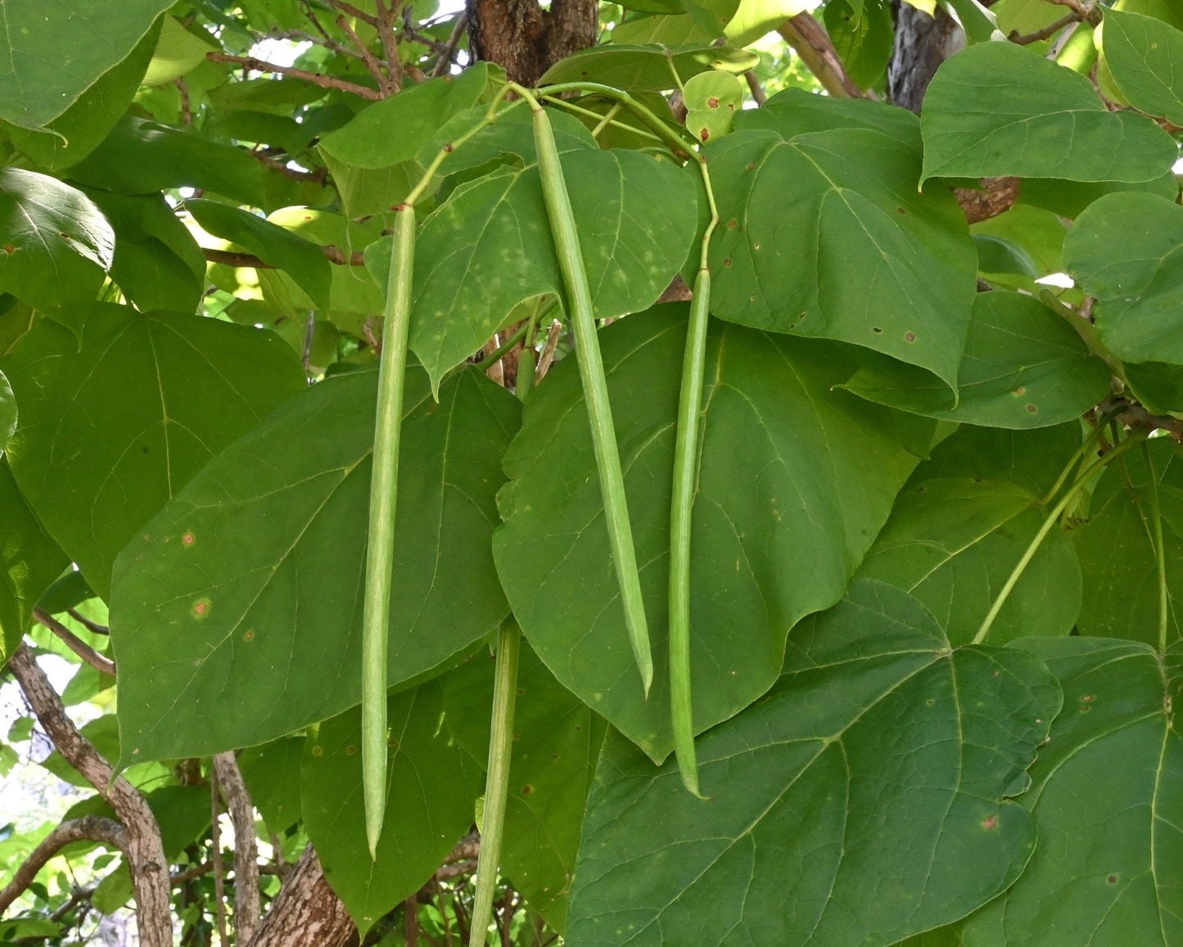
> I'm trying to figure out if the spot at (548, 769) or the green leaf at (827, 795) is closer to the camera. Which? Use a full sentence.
Out of the spot at (548, 769) and the green leaf at (827, 795), closest to the camera is the green leaf at (827, 795).
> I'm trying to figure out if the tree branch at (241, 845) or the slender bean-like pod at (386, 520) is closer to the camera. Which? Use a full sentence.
Out of the tree branch at (241, 845) and the slender bean-like pod at (386, 520), closest to the camera is the slender bean-like pod.
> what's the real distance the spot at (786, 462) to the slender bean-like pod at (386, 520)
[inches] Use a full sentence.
The vector from the spot at (786, 462) to the slender bean-like pod at (386, 520) has a length of 8.1 inches.
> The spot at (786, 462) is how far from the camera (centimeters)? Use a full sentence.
From the viewpoint of this photo, the spot at (786, 462) is 86.1 centimeters away.
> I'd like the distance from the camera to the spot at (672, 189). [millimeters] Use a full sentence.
From the lens, the spot at (672, 189) is about 858 millimeters away.
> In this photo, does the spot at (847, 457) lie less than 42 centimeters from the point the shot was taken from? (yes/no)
No.
